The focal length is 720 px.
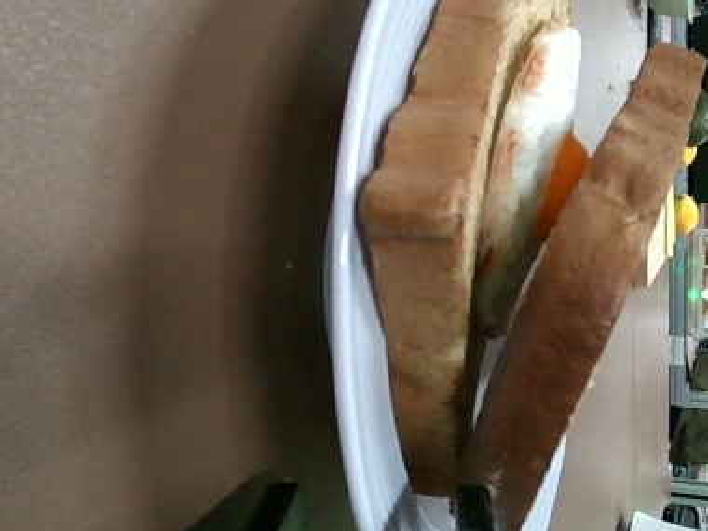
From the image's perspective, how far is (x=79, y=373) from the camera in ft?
0.400

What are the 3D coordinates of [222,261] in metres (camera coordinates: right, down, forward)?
(-0.027, -0.001, 0.154)

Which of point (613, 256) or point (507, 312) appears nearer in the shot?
point (613, 256)

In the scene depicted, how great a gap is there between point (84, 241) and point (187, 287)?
1.01 inches

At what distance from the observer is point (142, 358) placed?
0.134 metres

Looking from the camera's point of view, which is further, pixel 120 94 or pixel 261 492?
pixel 261 492

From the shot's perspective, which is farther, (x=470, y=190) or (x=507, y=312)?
(x=507, y=312)

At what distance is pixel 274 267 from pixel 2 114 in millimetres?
72

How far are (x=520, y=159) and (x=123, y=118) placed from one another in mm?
89

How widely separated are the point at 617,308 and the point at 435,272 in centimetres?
4.0

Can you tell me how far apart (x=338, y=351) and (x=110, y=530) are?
0.049 meters

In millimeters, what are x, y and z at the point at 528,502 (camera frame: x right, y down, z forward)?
(41, 56, 166)

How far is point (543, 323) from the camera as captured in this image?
149 mm

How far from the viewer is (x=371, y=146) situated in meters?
0.142

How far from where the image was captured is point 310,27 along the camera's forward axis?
0.185 metres

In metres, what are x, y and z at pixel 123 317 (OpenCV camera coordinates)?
(-0.040, 0.009, 0.130)

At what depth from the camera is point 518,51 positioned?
179mm

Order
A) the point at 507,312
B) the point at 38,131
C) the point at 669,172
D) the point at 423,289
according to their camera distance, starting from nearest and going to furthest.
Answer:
the point at 38,131 → the point at 423,289 → the point at 669,172 → the point at 507,312

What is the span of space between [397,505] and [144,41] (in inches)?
4.24

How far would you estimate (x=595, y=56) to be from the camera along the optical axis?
22.17 inches

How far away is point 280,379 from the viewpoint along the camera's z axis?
17.3 centimetres

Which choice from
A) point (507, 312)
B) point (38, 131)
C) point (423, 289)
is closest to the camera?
point (38, 131)

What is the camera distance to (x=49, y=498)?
117 mm
